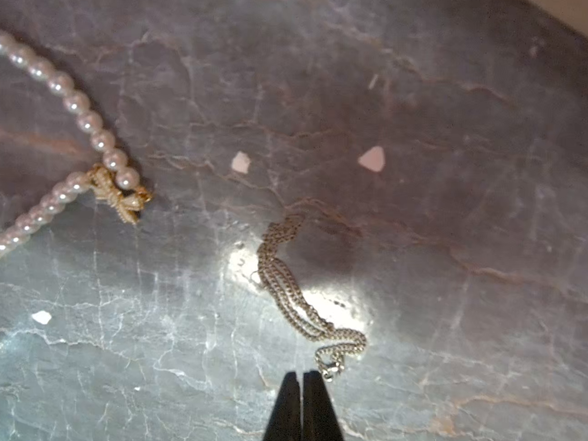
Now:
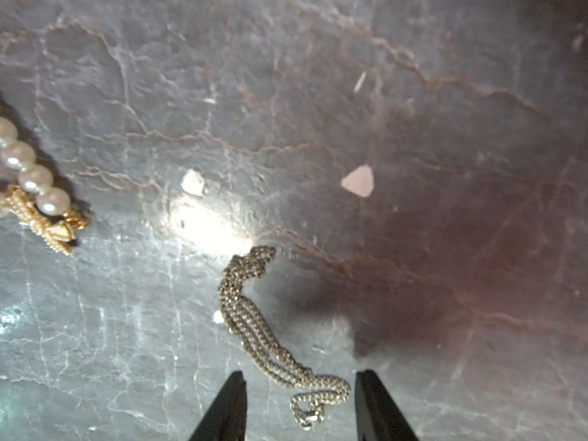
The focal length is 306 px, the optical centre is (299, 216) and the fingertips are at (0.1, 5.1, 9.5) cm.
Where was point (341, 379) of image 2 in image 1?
[358, 331]
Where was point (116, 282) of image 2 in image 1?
[171, 249]
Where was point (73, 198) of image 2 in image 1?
[142, 177]
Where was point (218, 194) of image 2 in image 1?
[260, 171]
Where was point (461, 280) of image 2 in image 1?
[456, 240]
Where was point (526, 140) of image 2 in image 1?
[500, 124]
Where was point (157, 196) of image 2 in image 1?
[210, 174]
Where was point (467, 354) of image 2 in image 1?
[463, 306]
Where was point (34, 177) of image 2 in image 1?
[115, 158]
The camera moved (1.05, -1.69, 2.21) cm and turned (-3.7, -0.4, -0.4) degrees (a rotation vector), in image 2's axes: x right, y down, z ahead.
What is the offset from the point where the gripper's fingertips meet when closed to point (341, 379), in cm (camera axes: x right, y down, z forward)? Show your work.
Match in image 1: (358, 331)
Lens distortion: small
Corrected for the turn = (358, 331) rotated by (3.7, 0.4, 0.4) degrees = (358, 309)
Shift in y = 309 - 379 = -70 px
Pixels from centre = 309 - 216 = 93 px
Depth = (focal length × move down - pixels from centre × move ahead) / shift = (306 × (-1.69) - 93 × 2.21) / (-70) = (-517.14 - 205.53) / (-70) = -722.67 / (-70) = 10.3 cm
Right of the camera ≈ 1.4 cm
Down from the camera ≈ 5.1 cm
From the fingertips = (right, down, depth) - fingertips = (1.4, 5.1, 10.3) - (0.1, 5.1, 9.5) = (1.3, 0.0, 0.8) cm
Between the fingers? maybe
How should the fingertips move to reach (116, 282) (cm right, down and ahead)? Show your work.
Match in image 1: (171, 249)
Lens distortion: small
Corrected for the turn = (171, 249) rotated by (3.7, 0.4, 0.4) degrees = (174, 228)
Shift in x = 174 - 116 = 58 px
Pixels from centre = 174 - 299 = -125 px
Depth = (focal length × move right - pixels from centre × move ahead) / shift = (306 × 1.05 - (-125) × 2.21) / 58 = (321.3 - (-276.25)) / 58 = 597.55 / 58 = 10.3 cm
Right of the camera = (x - centre x) × depth / focal length = (116 - 299) × 10.3 / 306 = -6.2 cm
Down from the camera = (y - centre y) × depth / focal length = (282 - 216) × 10.3 / 306 = 2.2 cm
From the fingertips = (right, down, depth) - fingertips = (-6.2, 2.2, 10.3) - (0.1, 5.1, 9.5) = (-6.3, -2.9, 0.8) cm
Between the fingers? no
